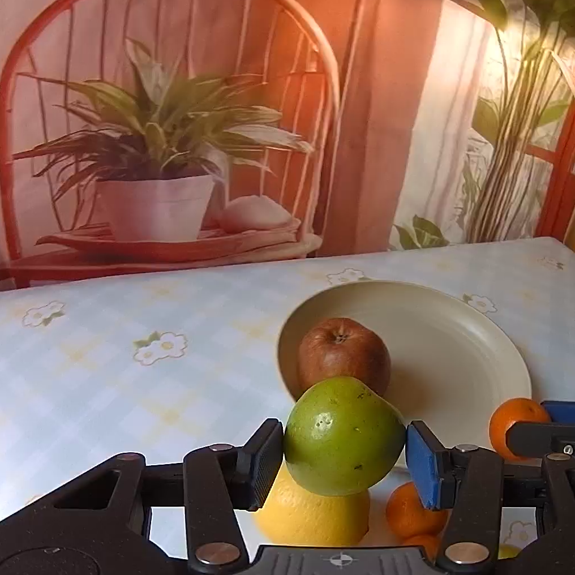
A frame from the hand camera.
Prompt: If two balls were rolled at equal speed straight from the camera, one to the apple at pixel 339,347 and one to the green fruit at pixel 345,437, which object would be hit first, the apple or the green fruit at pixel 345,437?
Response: the green fruit

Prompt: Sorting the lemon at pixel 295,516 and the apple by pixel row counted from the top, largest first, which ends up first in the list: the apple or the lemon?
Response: the lemon

